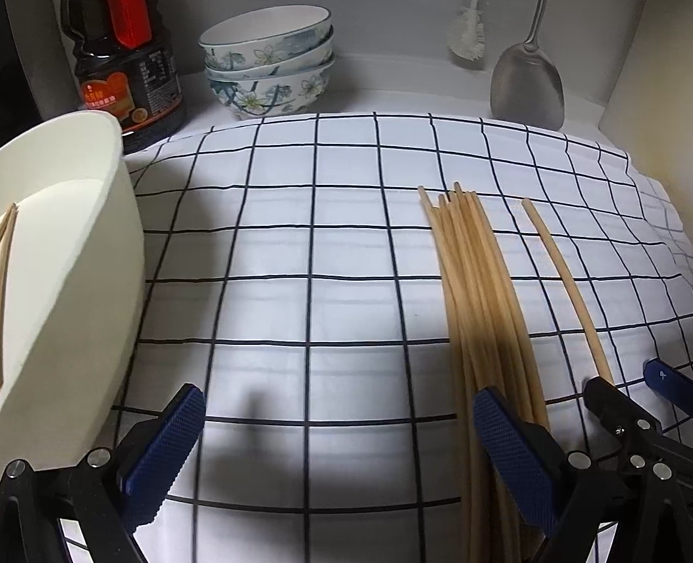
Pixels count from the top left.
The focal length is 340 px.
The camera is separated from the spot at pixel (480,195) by 9.3 in.
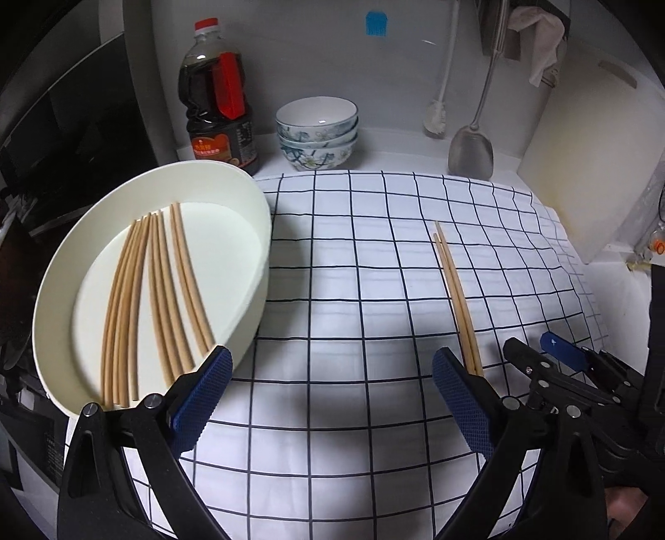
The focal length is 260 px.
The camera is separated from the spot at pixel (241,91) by 9.8 in.
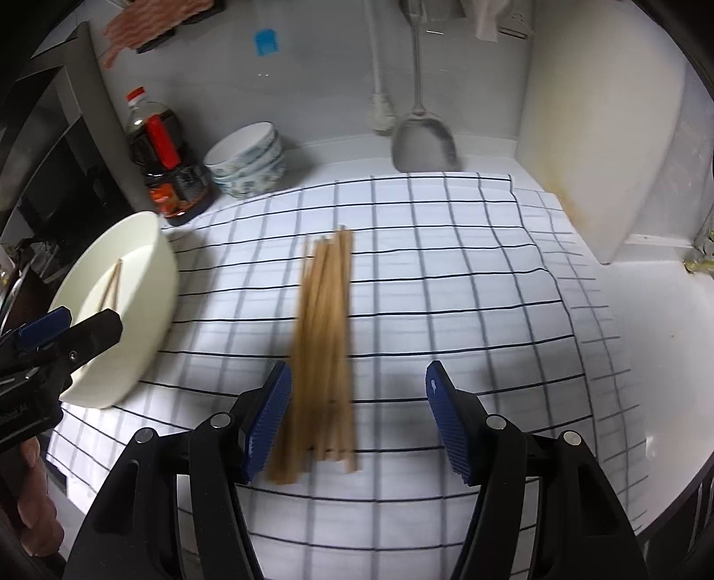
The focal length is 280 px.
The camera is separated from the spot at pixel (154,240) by 9.2 in.
